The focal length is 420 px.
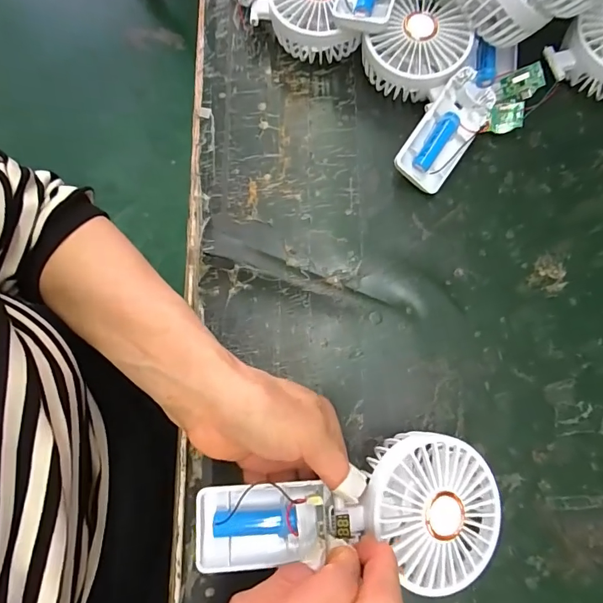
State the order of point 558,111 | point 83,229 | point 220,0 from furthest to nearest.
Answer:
point 220,0
point 558,111
point 83,229

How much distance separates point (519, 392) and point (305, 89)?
312 mm

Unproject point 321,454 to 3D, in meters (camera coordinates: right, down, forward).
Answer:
(0.011, 0.082, 0.226)

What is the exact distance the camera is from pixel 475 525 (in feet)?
0.844

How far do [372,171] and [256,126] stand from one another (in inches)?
4.36

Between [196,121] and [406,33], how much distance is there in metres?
0.192

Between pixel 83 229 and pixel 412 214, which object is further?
pixel 412 214

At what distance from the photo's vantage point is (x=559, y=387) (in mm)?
311

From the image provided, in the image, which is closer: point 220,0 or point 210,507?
point 210,507

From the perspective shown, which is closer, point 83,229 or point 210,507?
point 210,507

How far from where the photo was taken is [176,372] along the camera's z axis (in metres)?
0.234

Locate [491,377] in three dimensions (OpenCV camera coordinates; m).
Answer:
(0.142, 0.057, 0.312)

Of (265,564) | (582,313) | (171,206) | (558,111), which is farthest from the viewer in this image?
(171,206)

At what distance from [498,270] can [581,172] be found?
0.117 meters

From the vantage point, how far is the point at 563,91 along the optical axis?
36.8cm

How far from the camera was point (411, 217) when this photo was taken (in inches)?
13.53

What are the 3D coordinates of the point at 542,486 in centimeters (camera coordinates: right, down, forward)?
(17.1, 13.1, 29.7)

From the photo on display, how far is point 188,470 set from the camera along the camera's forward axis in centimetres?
30.5

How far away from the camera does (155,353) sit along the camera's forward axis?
243 mm

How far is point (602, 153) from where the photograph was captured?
13.97 inches

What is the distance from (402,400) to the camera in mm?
309

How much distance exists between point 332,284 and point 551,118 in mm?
246

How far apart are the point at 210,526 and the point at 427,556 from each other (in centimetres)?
12.6
